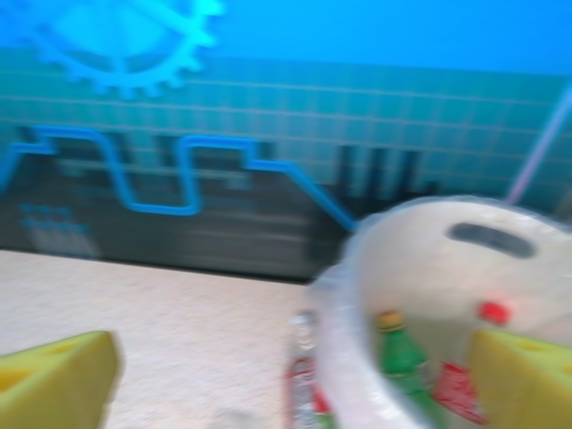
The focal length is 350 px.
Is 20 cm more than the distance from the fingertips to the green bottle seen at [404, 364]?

no

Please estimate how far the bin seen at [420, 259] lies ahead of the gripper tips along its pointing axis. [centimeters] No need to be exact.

29 cm

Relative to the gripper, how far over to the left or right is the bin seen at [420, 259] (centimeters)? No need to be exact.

right: 16 cm

